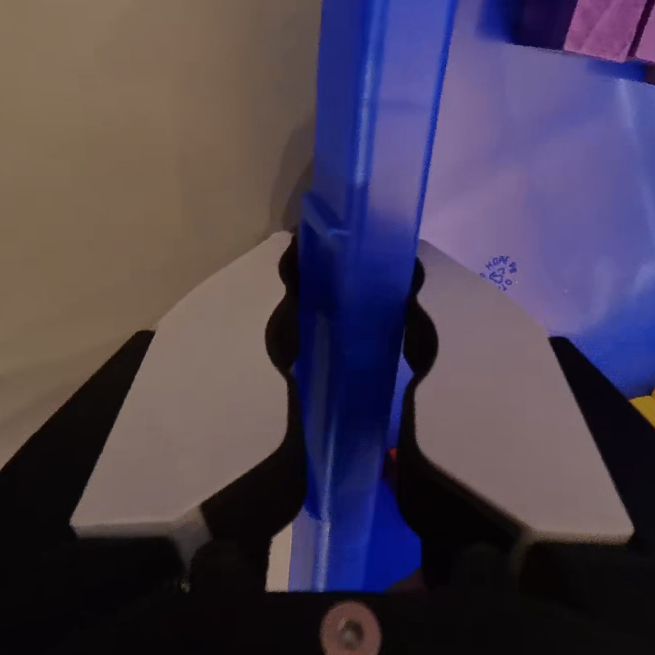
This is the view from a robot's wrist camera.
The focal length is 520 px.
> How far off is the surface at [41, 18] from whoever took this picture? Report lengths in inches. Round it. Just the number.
4
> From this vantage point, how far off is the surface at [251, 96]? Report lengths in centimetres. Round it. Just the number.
12
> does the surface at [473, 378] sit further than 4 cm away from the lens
yes
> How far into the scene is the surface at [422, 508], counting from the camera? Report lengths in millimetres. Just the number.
76
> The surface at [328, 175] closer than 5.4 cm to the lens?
no
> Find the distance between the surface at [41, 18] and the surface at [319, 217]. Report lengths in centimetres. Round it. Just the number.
7
